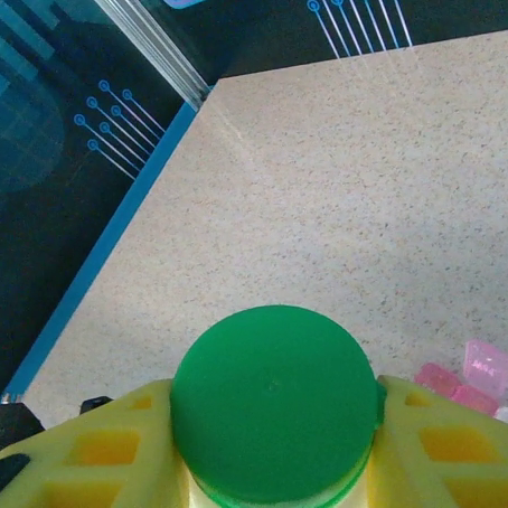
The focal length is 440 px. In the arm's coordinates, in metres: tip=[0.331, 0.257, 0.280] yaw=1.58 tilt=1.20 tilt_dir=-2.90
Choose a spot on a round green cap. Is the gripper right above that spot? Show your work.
Round green cap: at (274, 389)
Spot straight below the gripper: (278, 406)
Error right in the picture ≈ 0.006 m
Error up in the picture ≈ -0.001 m
Picture right, in the arm's axes = (cos(yaw), sin(yaw)) = (cos(1.58), sin(1.58)) = (-0.009, 1.000)
Picture up, in the arm's axes = (-sin(yaw), cos(yaw)) = (-1.000, -0.009)
Move = error right × picture right + error up × picture up = 0.006 × (-0.009, 1.000) + (-0.001) × (-1.000, -0.009) = (0.001, 0.006) m
Target = tip + move = (0.331, 0.257) + (0.001, 0.006) = (0.332, 0.263) m
Length of the move = √(0.001² + 0.006²) = 0.006 m
Lined up (within 0.02 m)? 0.006 < 0.02, so yes
